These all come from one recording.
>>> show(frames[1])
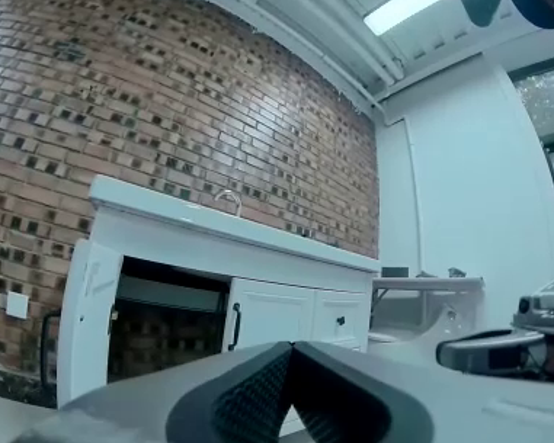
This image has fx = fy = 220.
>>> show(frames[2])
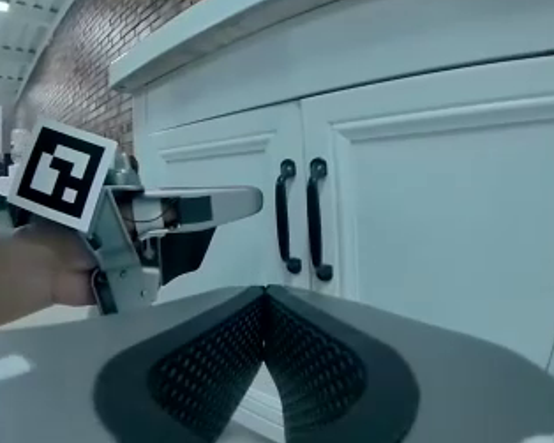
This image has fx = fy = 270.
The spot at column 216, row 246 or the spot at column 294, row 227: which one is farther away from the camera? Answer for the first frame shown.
the spot at column 294, row 227
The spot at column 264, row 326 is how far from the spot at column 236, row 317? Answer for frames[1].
9.5 cm
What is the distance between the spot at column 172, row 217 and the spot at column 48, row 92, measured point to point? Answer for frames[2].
338.9 cm
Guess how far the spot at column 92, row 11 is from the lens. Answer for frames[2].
134.5 cm
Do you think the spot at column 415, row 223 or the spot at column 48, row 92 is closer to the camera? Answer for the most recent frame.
the spot at column 415, row 223
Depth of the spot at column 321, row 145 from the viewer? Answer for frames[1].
154.1 cm
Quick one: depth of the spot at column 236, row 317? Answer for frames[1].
53.4 cm
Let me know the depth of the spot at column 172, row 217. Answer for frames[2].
20.3 cm
